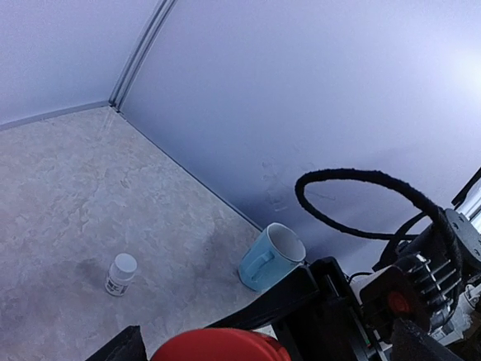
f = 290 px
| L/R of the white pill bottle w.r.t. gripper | Left |
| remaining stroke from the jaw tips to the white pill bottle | 18.9 cm |
